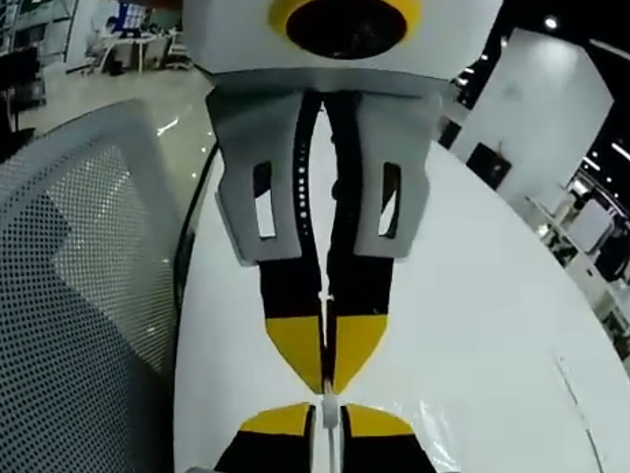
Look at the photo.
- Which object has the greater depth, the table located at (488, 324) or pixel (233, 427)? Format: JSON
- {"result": "table located at (488, 324)"}
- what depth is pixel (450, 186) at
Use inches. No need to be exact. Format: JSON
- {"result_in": 35}
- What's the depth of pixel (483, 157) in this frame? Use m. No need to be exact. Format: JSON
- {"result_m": 2.41}
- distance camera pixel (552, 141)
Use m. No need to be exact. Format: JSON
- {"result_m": 1.89}
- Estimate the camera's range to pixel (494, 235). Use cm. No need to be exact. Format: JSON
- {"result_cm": 69}
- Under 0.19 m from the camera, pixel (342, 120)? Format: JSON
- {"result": true}
